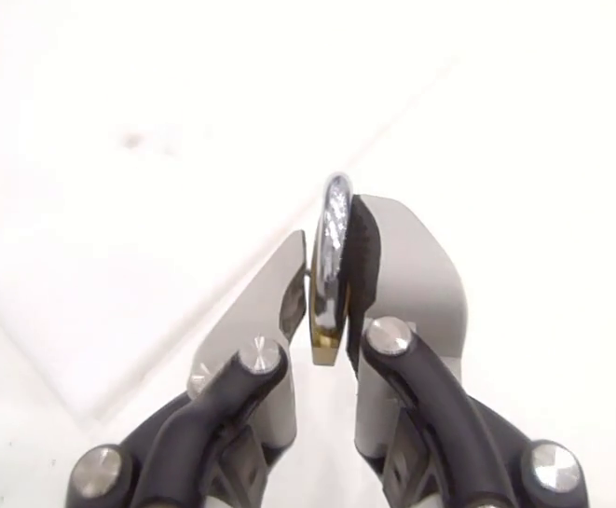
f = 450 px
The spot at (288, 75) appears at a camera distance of 283 mm.
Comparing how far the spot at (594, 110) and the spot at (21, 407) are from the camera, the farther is the spot at (594, 110).
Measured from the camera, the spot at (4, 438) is 202 mm away.
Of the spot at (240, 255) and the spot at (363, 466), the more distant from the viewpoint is the spot at (240, 255).
